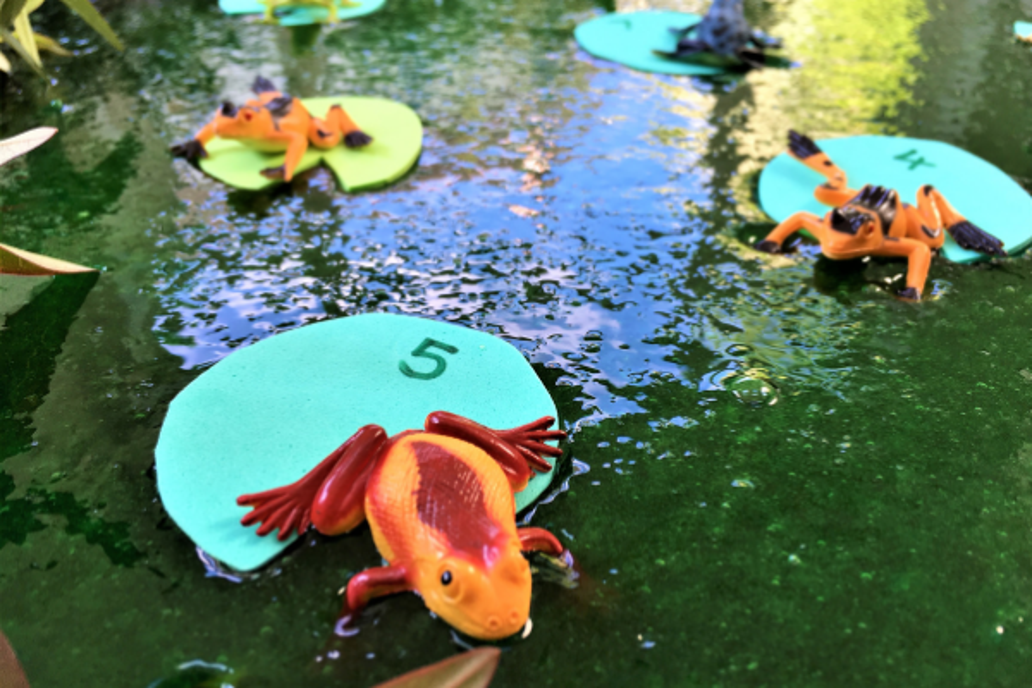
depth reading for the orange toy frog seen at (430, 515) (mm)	269
